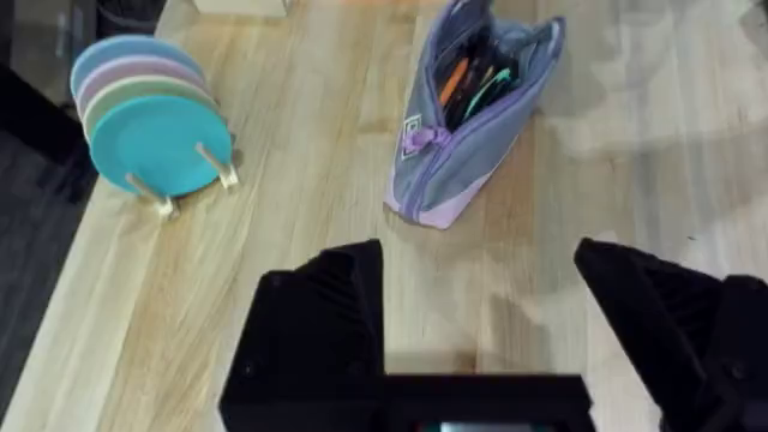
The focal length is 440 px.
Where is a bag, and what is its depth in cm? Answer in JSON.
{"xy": [454, 144], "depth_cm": 34.7}
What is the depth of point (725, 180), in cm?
41.3
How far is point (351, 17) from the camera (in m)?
0.516
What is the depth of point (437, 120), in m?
0.354
